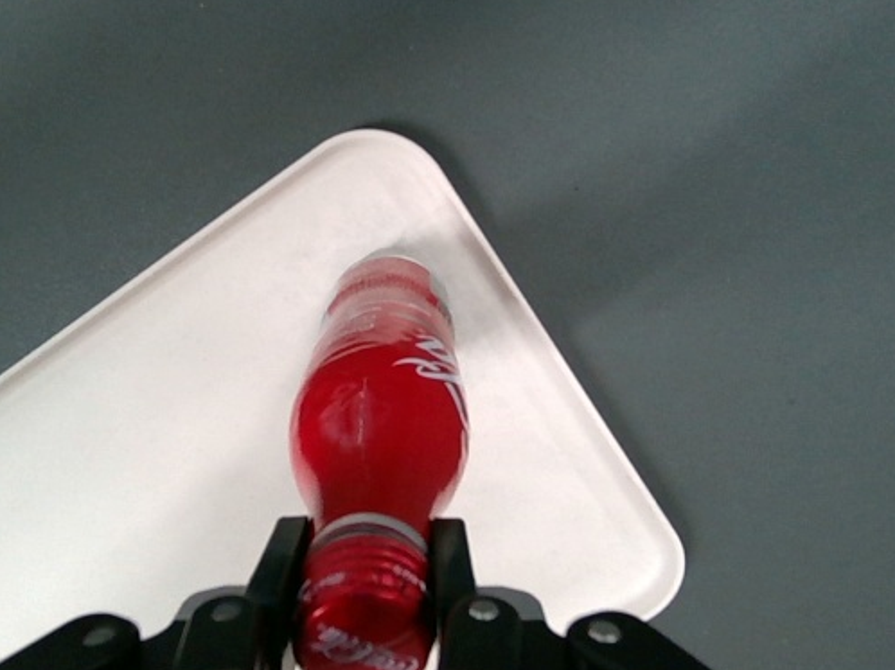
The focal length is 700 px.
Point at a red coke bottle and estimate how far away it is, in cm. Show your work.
Location: (380, 412)
Opposite edges: (295, 477), (459, 477)
Apparent span = 459 - 295 = 164 px
Actual span ≈ 4.0 cm
Distance from the camera = focal length × actual span / apparent span = 700 × 4.0 / 164 = 17.1 cm
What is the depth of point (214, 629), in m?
0.104
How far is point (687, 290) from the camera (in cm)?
29.1
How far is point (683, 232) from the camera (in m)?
0.284
